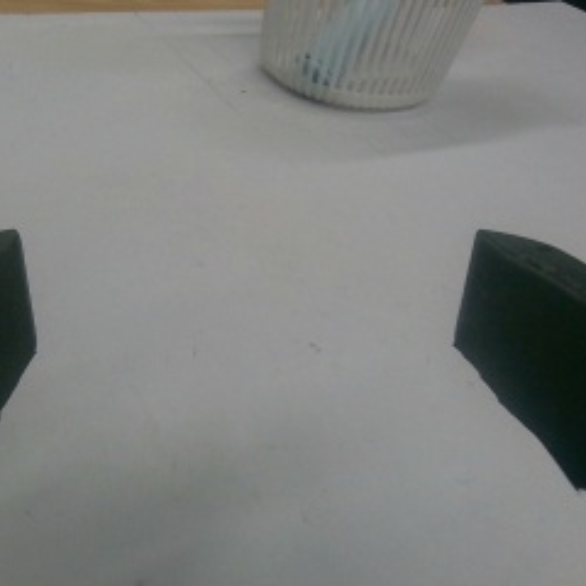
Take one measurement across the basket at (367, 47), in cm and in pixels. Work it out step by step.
True size: about 12.1 cm
Opposite edges: (260, 54), (455, 54)
Size in the image = 455 - 260 = 195 px
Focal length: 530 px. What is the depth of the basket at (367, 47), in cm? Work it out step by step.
Depth = focal length * true size / size in the image = 530 * 12.1 / 195 = 32.9 cm
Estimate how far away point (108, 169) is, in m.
0.246
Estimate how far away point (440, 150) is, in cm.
31.2
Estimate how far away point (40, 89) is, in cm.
29.2
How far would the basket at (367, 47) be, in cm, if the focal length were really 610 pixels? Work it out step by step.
Depth = focal length * true size / size in the image = 610 * 12.1 / 195 = 37.9 cm
